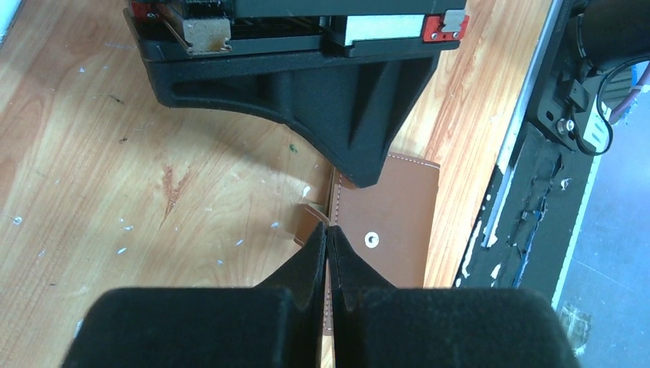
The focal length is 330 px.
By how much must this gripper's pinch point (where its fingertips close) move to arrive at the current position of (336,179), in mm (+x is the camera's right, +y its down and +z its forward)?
(4, -23, 29)

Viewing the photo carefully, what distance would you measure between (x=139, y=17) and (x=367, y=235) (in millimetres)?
140

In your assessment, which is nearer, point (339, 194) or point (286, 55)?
point (286, 55)

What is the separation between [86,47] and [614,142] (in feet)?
1.44

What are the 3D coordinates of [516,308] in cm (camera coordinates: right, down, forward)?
(1.8, 1.2, 3.3)

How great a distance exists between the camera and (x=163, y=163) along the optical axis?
160mm

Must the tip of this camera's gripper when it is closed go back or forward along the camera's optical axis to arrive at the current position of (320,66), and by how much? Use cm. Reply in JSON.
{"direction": "back", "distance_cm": 4.9}

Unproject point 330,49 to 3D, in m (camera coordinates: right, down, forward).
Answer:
(0.000, -0.041, 0.099)

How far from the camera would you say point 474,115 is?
249 mm

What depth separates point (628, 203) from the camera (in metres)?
0.35

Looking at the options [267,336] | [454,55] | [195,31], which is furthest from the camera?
[454,55]

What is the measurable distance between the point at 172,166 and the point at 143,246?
0.04 metres

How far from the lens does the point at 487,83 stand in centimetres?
25.4

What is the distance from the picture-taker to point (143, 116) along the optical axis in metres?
0.15

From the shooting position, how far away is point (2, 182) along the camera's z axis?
5.30 inches

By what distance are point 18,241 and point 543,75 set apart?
35.8 cm

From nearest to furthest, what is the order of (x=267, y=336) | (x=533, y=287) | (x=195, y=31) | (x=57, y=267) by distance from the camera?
1. (x=267, y=336)
2. (x=195, y=31)
3. (x=57, y=267)
4. (x=533, y=287)

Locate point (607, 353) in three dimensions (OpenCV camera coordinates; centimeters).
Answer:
(29.1, 17.4, 34.4)

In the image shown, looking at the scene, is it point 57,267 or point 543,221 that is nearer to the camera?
point 57,267

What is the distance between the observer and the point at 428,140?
0.756 feet

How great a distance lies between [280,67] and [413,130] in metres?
0.15

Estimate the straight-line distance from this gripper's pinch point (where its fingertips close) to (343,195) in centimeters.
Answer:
3.2

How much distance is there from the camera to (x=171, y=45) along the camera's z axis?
78 millimetres

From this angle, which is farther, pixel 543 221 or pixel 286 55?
pixel 543 221

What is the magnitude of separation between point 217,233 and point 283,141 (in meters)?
0.06

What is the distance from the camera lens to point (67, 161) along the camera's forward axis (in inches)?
5.65

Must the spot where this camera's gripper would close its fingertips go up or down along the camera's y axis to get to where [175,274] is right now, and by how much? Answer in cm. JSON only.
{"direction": "down", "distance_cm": 2.5}
